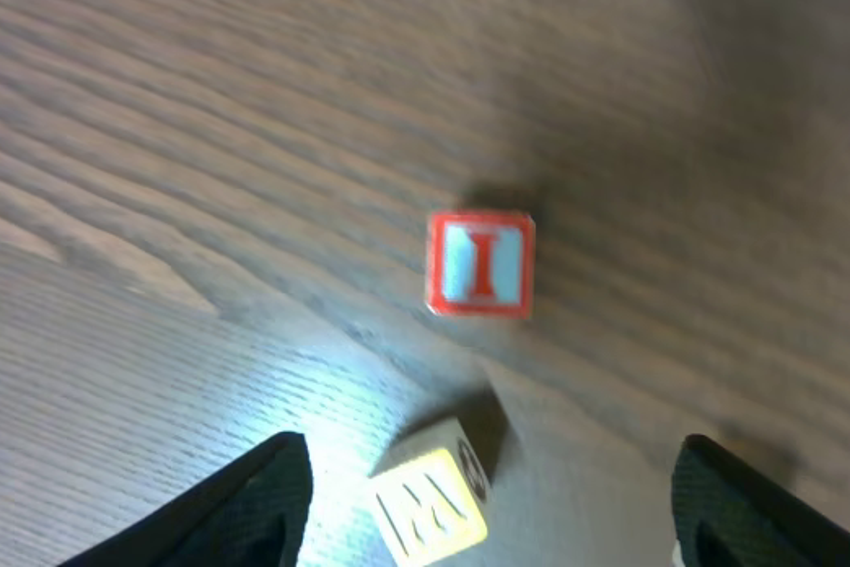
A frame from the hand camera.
i wonder if the red-topped cube is wider than 7.3 cm
Answer in JSON.
Answer: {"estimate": false}
